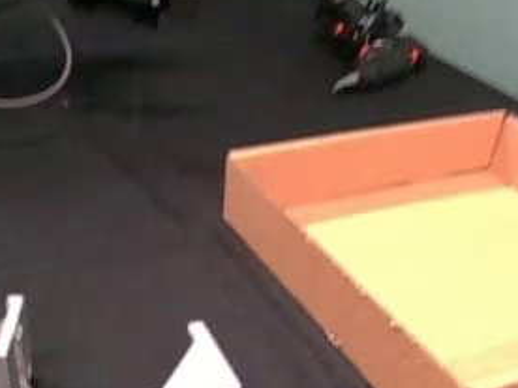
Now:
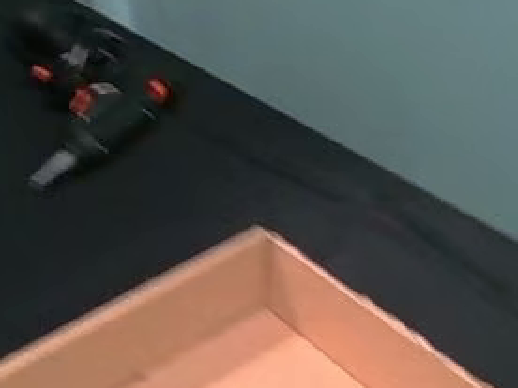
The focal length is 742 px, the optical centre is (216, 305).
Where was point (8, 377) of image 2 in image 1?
[353, 143]
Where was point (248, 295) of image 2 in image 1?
[481, 156]
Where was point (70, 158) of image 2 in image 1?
[357, 78]
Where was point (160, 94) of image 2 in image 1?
[413, 58]
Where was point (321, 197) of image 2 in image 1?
out of view
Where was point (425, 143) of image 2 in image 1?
out of view
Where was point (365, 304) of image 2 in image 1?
out of view
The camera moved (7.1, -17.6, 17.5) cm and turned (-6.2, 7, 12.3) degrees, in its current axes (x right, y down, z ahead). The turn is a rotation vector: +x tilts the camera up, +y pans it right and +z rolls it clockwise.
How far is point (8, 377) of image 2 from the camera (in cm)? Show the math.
Match in image 1: (353, 143)
Lens distortion: small
Corrected for the turn = (353, 143) rotated by (6.2, -7, -12.3) degrees = (217, 43)
Parallax in y = 43 - 377 = -334 px
Pixels from centre = 43 - 305 = -262 px
Depth = (focal length * move down - pixels from centre * move ahead) / parallax = (742 * (-17.6) - (-262) * 17.5) / (-334) = (-13059.2 - (-4585)) / (-334) = -8474.2 / (-334) = 25.4 cm
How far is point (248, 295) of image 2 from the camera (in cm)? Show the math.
Match in image 1: (481, 156)
Lens distortion: small
Corrected for the turn = (481, 156) rotated by (6.2, -7, -12.3) degrees = (344, 33)
Parallax in y = 33 - 295 = -262 px
Pixels from centre = 33 - 305 = -272 px
Depth = (focal length * move down - pixels from centre * move ahead) / parallax = (742 * (-17.6) - (-272) * 17.5) / (-262) = (-13059.2 - (-4760)) / (-262) = -8299.2 / (-262) = 31.7 cm
